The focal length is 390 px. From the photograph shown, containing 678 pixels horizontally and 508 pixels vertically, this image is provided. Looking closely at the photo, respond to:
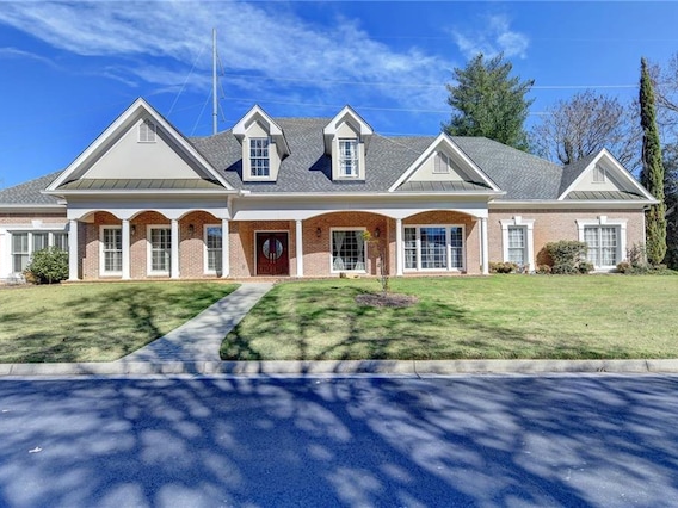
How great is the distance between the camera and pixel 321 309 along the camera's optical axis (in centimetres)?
969

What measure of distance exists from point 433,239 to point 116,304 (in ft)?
42.4

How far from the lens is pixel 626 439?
3823 mm

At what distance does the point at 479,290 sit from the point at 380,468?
10328 millimetres

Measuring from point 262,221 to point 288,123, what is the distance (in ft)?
23.9

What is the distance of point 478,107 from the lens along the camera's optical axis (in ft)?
107

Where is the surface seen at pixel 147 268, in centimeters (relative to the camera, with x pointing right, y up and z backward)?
(-814, -63, -1640)

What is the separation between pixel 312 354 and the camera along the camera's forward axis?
6.44 m

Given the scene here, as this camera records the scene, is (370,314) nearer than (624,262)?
Yes

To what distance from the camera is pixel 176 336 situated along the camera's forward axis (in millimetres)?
7806

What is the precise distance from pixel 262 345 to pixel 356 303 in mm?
3782

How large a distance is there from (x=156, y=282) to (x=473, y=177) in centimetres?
1347

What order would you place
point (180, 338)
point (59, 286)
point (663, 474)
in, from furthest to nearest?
1. point (59, 286)
2. point (180, 338)
3. point (663, 474)

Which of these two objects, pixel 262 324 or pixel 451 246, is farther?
pixel 451 246

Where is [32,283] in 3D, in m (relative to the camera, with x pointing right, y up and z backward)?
(-12.54, -1.20, -15.61)

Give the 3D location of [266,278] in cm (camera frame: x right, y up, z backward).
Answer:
(-293, -99, -1579)

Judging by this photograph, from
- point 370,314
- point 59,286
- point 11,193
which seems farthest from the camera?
point 11,193

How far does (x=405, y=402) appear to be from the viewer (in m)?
4.69

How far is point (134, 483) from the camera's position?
2.92 m

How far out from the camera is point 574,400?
485 cm

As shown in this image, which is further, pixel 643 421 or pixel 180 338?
pixel 180 338

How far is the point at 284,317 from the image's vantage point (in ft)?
29.5

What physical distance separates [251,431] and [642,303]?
11252mm
